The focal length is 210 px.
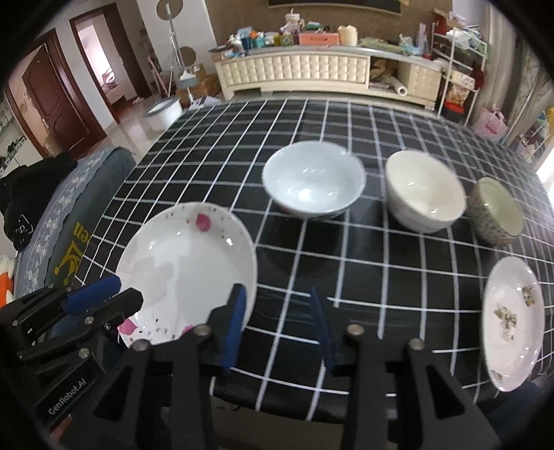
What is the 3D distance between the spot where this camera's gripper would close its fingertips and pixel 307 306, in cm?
8.9

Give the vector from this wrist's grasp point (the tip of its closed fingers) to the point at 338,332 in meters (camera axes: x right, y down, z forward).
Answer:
(0.023, 0.002, -0.053)

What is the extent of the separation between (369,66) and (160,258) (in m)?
1.661

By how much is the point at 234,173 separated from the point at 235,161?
0.031 m

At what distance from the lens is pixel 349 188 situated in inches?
9.15

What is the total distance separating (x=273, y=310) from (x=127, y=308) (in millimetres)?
139

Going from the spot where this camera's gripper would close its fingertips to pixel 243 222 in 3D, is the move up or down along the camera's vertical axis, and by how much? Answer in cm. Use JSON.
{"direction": "up", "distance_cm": 5.3}

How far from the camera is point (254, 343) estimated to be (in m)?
0.191

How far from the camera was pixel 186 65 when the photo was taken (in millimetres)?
1439

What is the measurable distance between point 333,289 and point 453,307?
15.3 cm

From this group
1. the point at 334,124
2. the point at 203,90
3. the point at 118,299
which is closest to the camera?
the point at 118,299

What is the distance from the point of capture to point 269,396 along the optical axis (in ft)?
0.525

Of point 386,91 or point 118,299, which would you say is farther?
point 386,91

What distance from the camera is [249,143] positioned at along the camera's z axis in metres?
0.363

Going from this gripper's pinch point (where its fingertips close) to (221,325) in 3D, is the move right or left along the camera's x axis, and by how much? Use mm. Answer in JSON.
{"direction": "left", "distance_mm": 25}

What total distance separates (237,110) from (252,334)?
0.489m

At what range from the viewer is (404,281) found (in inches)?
7.92

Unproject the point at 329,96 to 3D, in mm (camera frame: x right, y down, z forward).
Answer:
(383, -1029, 1301)

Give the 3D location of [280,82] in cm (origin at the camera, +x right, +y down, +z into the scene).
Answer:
(2.0, -115.4, 130.2)

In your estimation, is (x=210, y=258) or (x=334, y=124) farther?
(x=334, y=124)

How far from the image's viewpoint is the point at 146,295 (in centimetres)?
22.1

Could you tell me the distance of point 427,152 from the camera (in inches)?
11.90

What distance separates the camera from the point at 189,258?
241 mm

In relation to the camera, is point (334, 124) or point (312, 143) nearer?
point (312, 143)

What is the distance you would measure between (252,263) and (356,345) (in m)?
0.138

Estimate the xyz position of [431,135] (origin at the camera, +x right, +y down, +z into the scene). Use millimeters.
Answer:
(332, -214, 329)

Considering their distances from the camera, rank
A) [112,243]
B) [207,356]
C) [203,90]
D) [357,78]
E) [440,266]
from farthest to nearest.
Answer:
[203,90] → [357,78] → [112,243] → [440,266] → [207,356]
